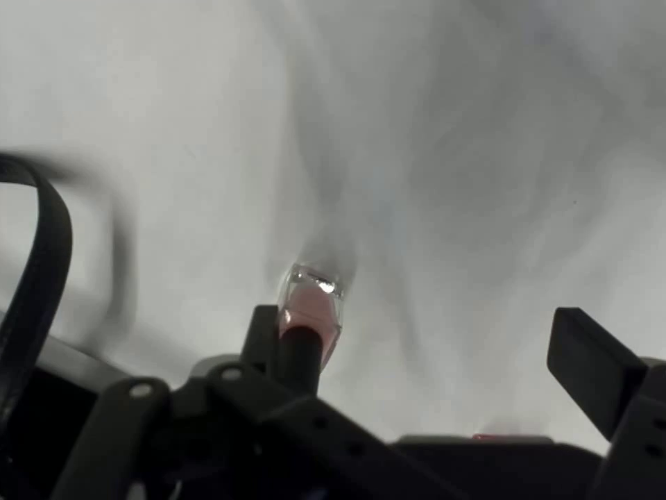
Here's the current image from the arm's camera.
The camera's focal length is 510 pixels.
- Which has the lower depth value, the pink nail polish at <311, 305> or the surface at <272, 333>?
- the surface at <272, 333>
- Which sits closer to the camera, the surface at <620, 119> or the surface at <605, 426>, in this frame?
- the surface at <605, 426>
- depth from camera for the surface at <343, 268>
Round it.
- roughly 0.24 meters
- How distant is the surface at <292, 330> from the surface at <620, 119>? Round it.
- roughly 0.16 meters
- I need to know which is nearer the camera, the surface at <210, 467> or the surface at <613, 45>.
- the surface at <210, 467>
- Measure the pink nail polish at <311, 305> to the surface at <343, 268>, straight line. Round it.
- roughly 0.03 meters
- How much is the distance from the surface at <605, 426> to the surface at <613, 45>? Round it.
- roughly 0.15 meters
